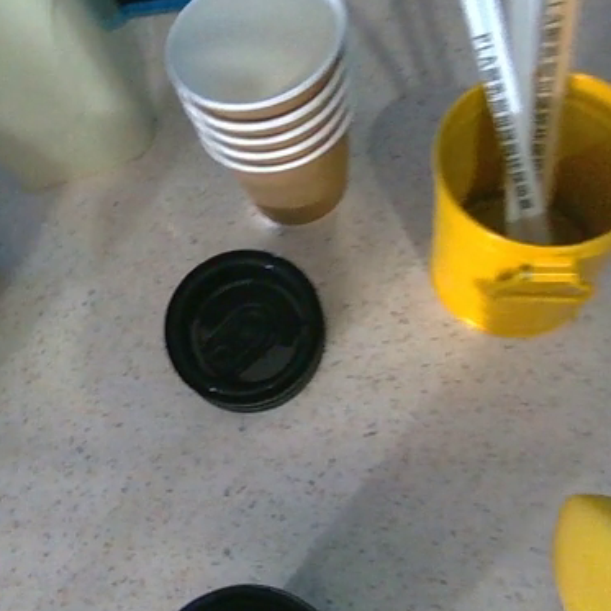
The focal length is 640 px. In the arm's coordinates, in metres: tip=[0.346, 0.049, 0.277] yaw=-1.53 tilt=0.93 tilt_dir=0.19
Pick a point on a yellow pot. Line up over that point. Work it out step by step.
Yellow pot: at (539, 220)
Spot straight below the gripper: (373, 584)
Gap right in the picture ≈ 0.099 m
Gap up in the picture ≈ 0.163 m
Picture right, in the arm's axes = (cos(yaw), sin(yaw)) = (cos(-1.53), sin(-1.53)) = (0.041, -0.999)
Picture up, in the arm's axes = (-sin(yaw), cos(yaw)) = (0.999, 0.041)
Move = gap right · picture right + gap up · picture up = 0.099 · (0.041, -0.999) + 0.163 · (0.999, 0.041) = (0.167, -0.092) m
New position = tip + move = (0.346, 0.049) + (0.167, -0.092) = (0.513, -0.043) m
Length of the move = √(0.167² + (-0.092)²) = 0.191 m
Lined up before the move (within 0.02 m)? 0.191 ≥ 0.02, so no
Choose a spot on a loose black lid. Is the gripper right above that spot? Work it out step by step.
Loose black lid: at (244, 330)
Spot straight below the gripper: (373, 584)
Gap right in the picture ≈ -0.062 m
Gap up in the picture ≈ 0.135 m
Picture right, in the arm's axes = (cos(yaw), sin(yaw)) = (cos(-1.53), sin(-1.53)) = (0.041, -0.999)
Picture up, in the arm's axes = (-sin(yaw), cos(yaw)) = (0.999, 0.041)
Move = gap right · picture right + gap up · picture up = -0.062 · (0.041, -0.999) + 0.135 · (0.999, 0.041) = (0.132, 0.067) m
New position = tip + move = (0.346, 0.049) + (0.132, 0.067) = (0.478, 0.116) m
Length of the move = √(0.132² + 0.067²) = 0.148 m
Lined up (within 0.02 m)? 0.148 ≥ 0.02, so no
